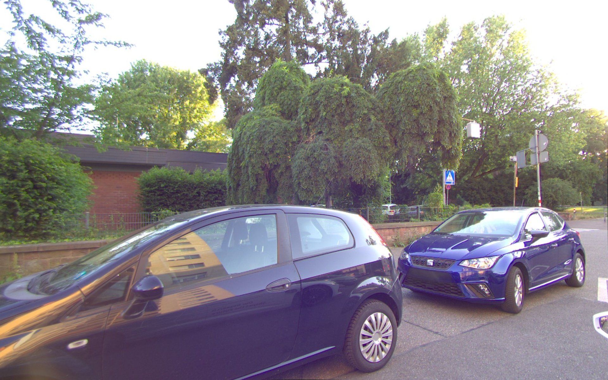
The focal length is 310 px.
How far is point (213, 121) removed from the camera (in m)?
42.0

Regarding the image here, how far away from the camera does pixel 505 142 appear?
31059mm

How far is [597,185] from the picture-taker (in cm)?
6842

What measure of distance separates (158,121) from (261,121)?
4106cm

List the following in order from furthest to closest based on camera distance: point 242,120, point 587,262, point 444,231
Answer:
point 242,120, point 587,262, point 444,231

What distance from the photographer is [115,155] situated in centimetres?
1427

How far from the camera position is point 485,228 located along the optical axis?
19.7ft

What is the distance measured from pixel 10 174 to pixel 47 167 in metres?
0.54

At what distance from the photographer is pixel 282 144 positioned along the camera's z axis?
10.1 metres

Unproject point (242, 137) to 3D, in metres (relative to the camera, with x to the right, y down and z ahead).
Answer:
(-2.11, -1.74, 10.29)

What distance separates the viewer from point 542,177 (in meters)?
27.2

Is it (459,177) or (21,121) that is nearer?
(21,121)

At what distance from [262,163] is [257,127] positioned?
44.8 inches

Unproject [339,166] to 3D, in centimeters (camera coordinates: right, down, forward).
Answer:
(102, -77, 946)

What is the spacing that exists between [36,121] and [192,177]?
652 centimetres

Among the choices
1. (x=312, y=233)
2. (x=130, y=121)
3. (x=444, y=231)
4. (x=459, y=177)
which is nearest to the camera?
(x=312, y=233)

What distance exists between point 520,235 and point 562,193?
25.4m

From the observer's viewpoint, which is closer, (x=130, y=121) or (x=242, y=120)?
(x=242, y=120)

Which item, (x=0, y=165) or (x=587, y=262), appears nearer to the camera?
(x=0, y=165)

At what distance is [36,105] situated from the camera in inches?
310

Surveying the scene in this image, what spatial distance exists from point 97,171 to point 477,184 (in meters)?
29.6

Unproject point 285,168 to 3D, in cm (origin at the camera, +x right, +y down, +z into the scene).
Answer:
(-69, -75, 1024)

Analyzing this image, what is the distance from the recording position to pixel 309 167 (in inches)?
364
